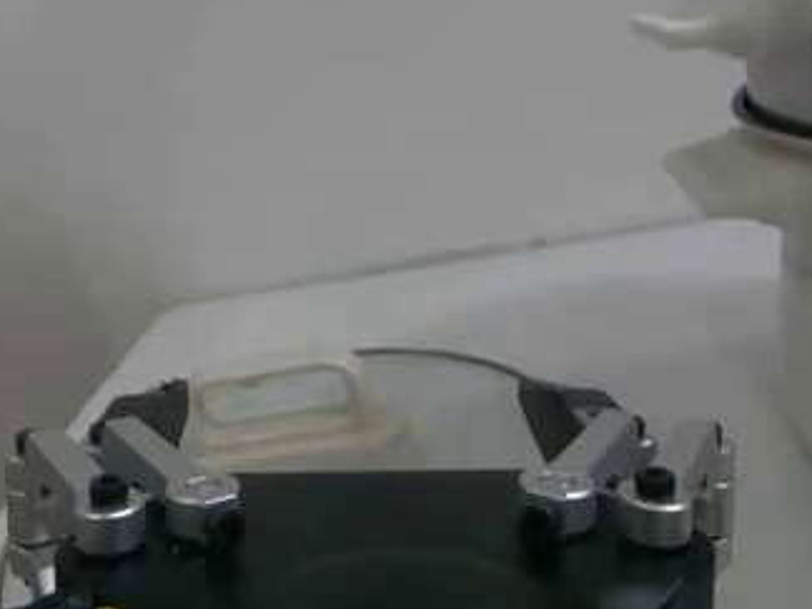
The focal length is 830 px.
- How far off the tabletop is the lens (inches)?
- The camera is at 8.5 inches.
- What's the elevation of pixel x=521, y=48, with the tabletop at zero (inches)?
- Its height is 6.3 inches.
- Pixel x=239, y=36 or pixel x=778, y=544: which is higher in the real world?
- It's pixel x=239, y=36.
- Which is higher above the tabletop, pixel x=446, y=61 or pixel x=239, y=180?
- It's pixel x=446, y=61.
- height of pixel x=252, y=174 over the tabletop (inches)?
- Its height is 4.1 inches.
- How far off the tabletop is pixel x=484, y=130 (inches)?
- It's 4.1 inches up.
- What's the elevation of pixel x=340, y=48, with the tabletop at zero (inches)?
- It's 7.4 inches up.
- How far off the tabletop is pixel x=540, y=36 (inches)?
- It's 6.6 inches up.
